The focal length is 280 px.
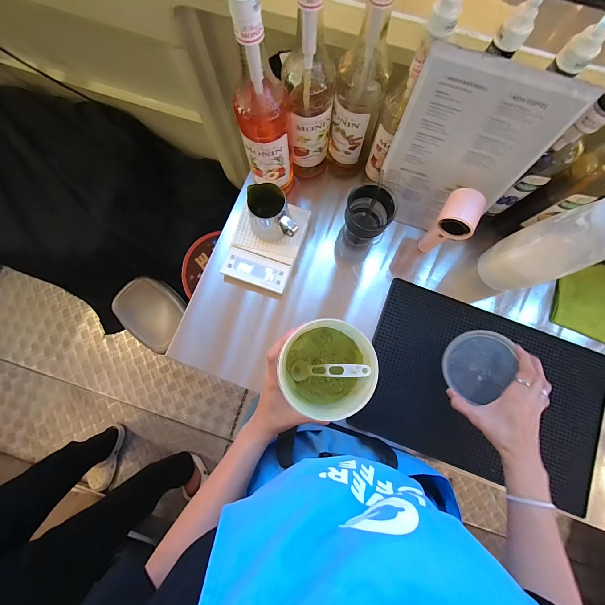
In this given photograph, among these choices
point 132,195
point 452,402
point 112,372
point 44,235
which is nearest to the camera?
point 452,402

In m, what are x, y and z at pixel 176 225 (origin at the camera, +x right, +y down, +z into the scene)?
(-0.392, -0.241, 0.873)

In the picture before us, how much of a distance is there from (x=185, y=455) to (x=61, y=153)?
45.88 inches

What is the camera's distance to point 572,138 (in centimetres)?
37.5

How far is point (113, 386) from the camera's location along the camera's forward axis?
49.95 inches

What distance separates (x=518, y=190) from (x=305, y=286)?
3.061 feet

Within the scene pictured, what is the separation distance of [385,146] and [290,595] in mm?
562

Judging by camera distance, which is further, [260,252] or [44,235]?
[44,235]

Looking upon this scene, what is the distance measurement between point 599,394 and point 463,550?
1.780 feet

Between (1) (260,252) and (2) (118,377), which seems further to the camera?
(2) (118,377)

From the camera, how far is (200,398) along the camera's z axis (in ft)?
4.23

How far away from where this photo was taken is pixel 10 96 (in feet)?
2.74

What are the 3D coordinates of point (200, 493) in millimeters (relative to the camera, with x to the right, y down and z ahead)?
(-135, 254, 379)

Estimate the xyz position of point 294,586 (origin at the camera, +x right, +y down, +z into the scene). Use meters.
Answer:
(-0.005, 0.175, 0.176)

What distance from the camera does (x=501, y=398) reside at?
0.42 meters

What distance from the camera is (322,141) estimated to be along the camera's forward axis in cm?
51.0

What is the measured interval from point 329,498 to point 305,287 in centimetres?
109.4

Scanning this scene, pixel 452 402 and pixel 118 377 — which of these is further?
pixel 118 377

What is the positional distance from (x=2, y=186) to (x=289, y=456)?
1.13 metres

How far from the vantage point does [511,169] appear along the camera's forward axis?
1.390 feet

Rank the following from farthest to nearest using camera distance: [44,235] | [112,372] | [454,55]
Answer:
[112,372] → [44,235] → [454,55]

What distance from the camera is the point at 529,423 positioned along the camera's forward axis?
1.320 feet

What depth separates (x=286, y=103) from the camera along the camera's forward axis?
0.41m
